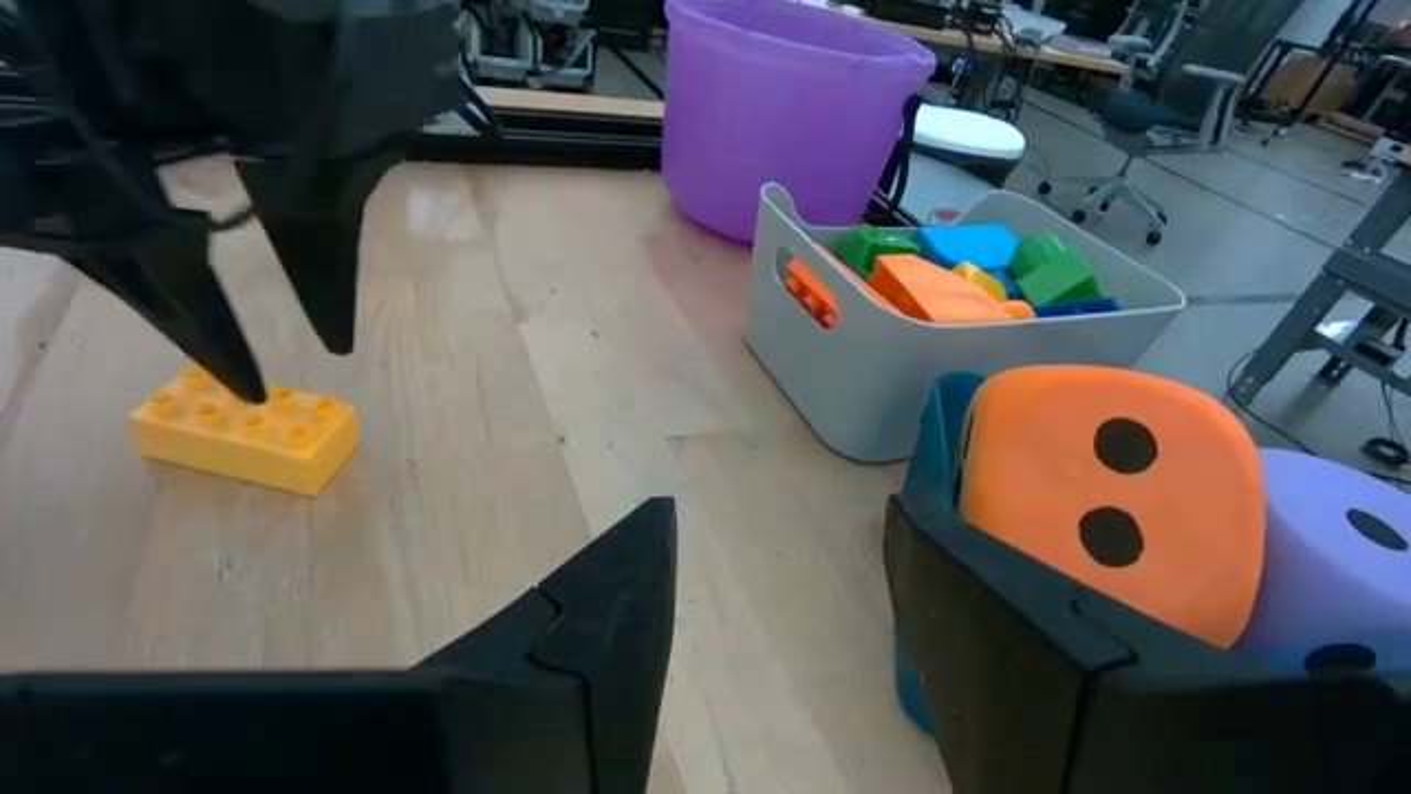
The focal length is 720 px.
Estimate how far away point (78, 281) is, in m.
0.322
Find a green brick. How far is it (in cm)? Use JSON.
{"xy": [865, 243], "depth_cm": 37.2}
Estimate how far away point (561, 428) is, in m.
0.309
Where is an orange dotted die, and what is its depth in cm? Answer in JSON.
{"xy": [1110, 459], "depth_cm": 20.7}
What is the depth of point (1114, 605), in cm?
6.9
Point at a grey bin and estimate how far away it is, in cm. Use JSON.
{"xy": [854, 371], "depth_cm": 30.3}
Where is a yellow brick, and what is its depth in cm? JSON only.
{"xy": [281, 442], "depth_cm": 24.5}
